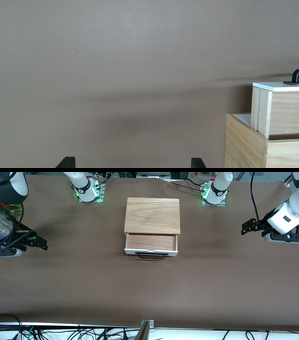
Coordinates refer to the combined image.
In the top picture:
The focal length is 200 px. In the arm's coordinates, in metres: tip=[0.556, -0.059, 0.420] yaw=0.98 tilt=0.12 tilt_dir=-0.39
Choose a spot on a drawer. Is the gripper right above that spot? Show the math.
Drawer: at (281, 110)
Going straight down, the gripper lands at: (138, 79)
Gap right in the image ≈ 0.312 m
Gap up in the image ≈ -0.048 m
Image right, in the arm's axes = (cos(yaw), sin(yaw)) = (cos(0.98), sin(0.98)) = (0.557, 0.830)
Image up, in the arm's axes = (-sin(yaw), cos(yaw)) = (-0.830, 0.557)
Move = gap right × image right + gap up × image up = 0.312 × (0.557, 0.830) + (-0.048) × (-0.830, 0.557) = (0.214, 0.232) m
Target = tip + move = (0.556, -0.059) + (0.214, 0.232) = (0.770, 0.173) m
Length of the move = √(0.214² + 0.232²) = 0.316 m
Lined up (within 0.02 m)? 0.316 ≥ 0.02, so no
